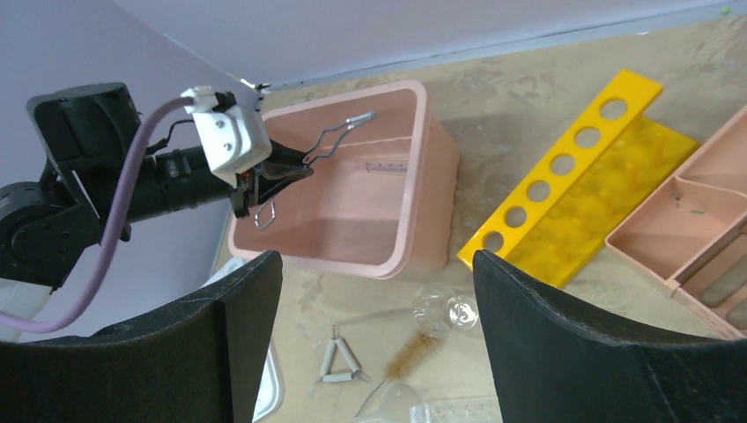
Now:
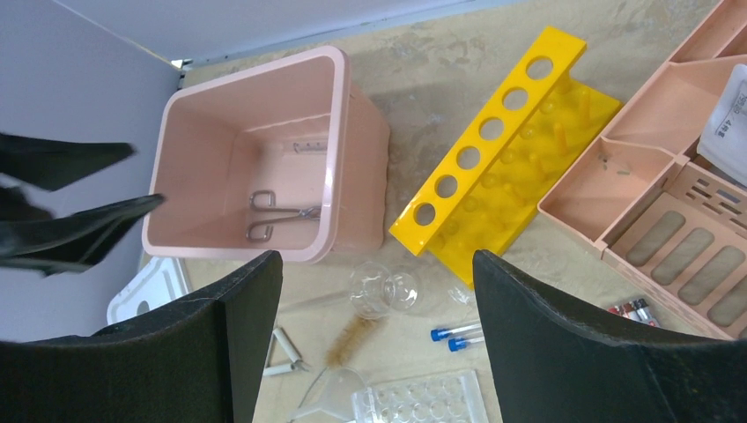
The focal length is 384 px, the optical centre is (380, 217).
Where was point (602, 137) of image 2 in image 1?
[675, 176]
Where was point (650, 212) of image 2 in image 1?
[726, 254]
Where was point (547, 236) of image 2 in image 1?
[613, 270]
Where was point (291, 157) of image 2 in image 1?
[362, 175]
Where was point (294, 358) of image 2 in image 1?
[354, 368]
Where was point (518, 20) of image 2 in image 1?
[589, 58]
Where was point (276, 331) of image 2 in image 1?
[338, 341]
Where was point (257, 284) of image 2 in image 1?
on the gripper
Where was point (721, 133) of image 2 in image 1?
out of view
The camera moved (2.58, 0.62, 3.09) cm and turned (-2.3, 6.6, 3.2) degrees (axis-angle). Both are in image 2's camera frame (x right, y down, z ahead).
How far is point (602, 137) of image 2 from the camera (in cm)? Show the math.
In image 1: (675, 176)
Lens distortion: small
With the camera's turn undone = (675, 176) rotated by (2.3, -6.6, -3.2) degrees = (609, 150)
Parallax in y = 150 - 137 = 13 px
Pixels from centre = 150 - 217 = -67 px
Depth = (focal length × move down - pixels from centre × move ahead) / parallax = (384 × 0.62 - (-67) × 3.09) / 13 = (238.08 - (-207.03)) / 13 = 445.11 / 13 = 34.2 cm
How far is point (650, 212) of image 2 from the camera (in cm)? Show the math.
In image 1: (726, 254)
Lens distortion: small
With the camera's turn undone = (726, 254) rotated by (2.3, -6.6, -3.2) degrees = (653, 219)
Parallax in y = 219 - 212 = 7 px, too small to triangulate
Depth by eye ≈ 33.9 cm
